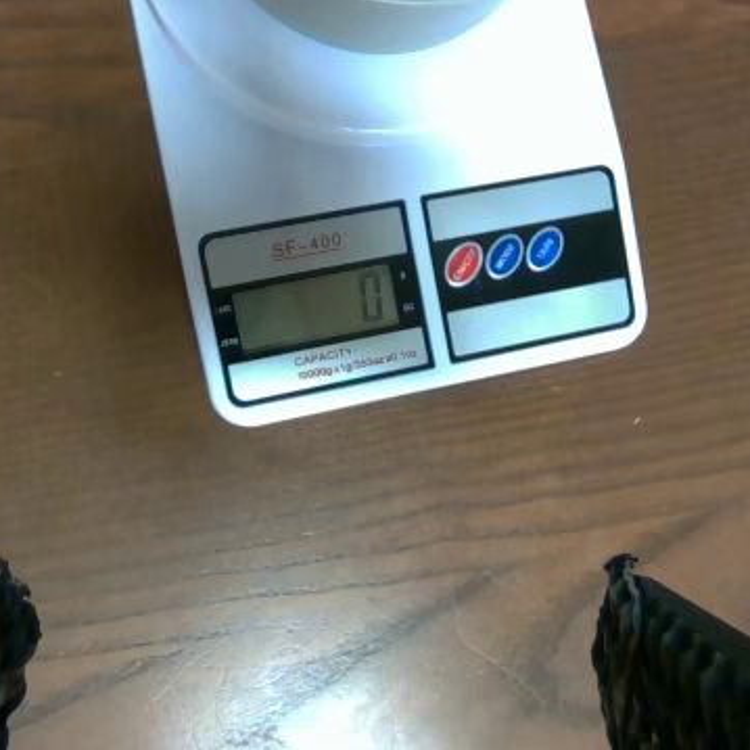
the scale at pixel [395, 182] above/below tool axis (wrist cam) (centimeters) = 3.1 up
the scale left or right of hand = right
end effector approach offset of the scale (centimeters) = 15.4
